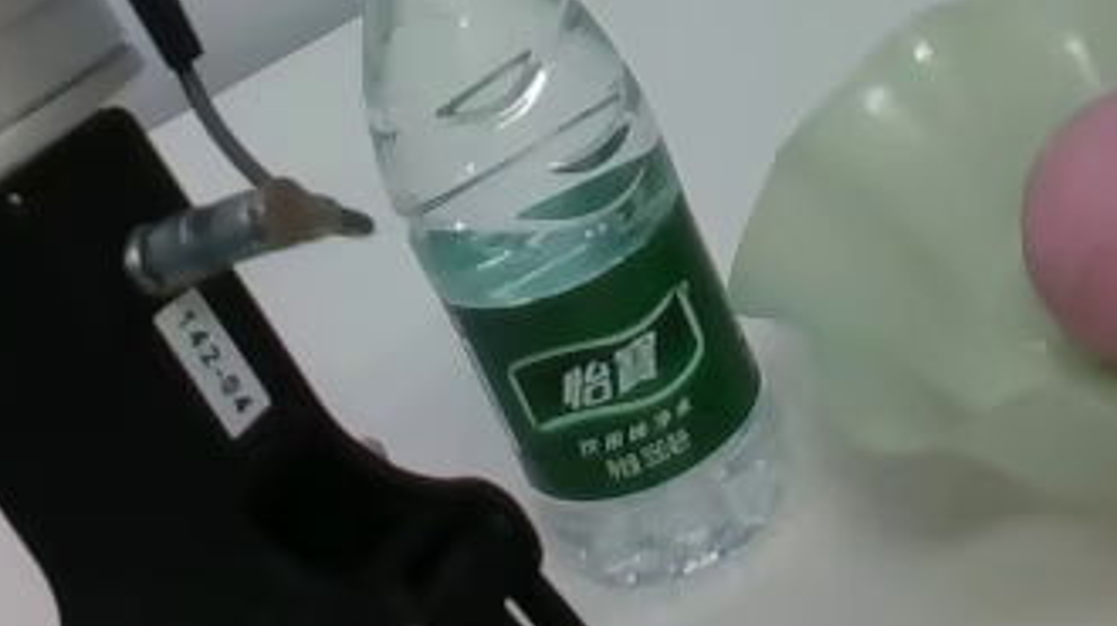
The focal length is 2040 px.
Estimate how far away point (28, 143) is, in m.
0.292
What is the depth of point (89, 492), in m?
0.301
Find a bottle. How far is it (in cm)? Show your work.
Position in the image: (526, 170)
Edge pixels: (418, 256), (660, 144)
Size in the image = sqrt((660 - 418)**2 + (256 - 144)**2) = 267 px
True size ~ 5.6 cm
Depth = focal length * true size / size in the image = 2040 * 5.6 / 267 = 42.8 cm
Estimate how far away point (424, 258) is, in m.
0.435
